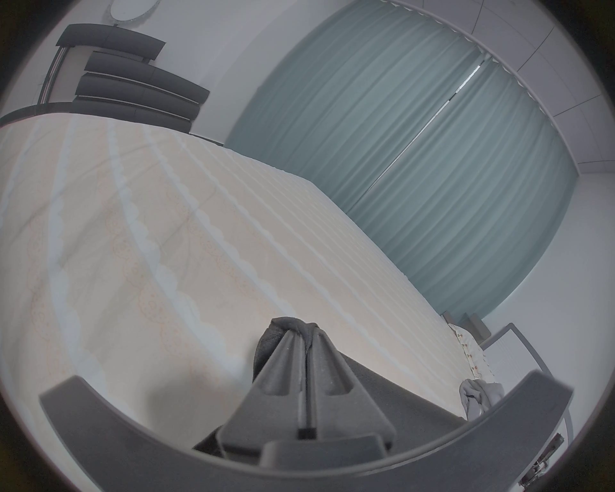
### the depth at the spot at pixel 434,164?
39.6 inches

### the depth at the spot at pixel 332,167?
51.5 inches

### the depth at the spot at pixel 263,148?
59.1 inches

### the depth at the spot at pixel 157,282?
3.7 inches

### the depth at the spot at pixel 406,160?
42.7 inches

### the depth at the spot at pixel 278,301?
6.5 inches

